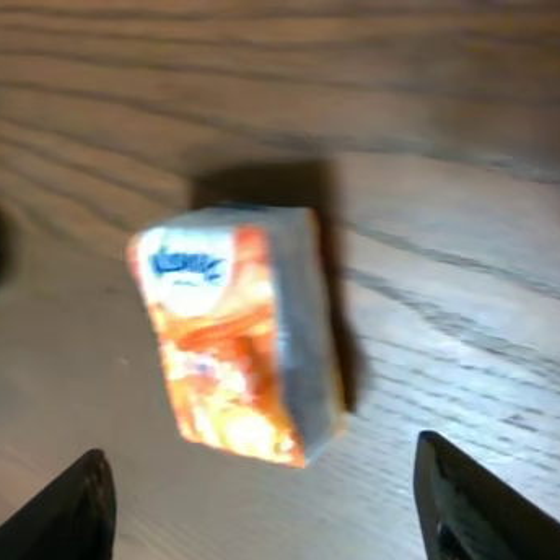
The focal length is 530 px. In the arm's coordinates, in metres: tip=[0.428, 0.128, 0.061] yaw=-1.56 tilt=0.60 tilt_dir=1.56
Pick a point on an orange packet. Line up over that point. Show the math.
Orange packet: at (228, 332)
Going straight down, the gripper lands at: (393, 329)
Error right in the image ≈ -0.035 m
Error up in the image ≈ 0.001 m
Image right, in the arm's axes = (cos(yaw), sin(yaw)) = (cos(-1.56), sin(-1.56)) = (0.011, -1.000)
Image up, in the arm's axes = (-sin(yaw), cos(yaw)) = (1.000, 0.011)
Move = error right × image right + error up × image up = -0.035 × (0.011, -1.000) + 0.001 × (1.000, 0.011) = (0.001, 0.035) m
Goal = tip + move = (0.428, 0.128) + (0.001, 0.035) = (0.429, 0.163) m
Length of the move = √(0.001² + 0.035²) = 0.035 m
Lined up before the move (within 0.02 m)? 0.035 ≥ 0.02, so no
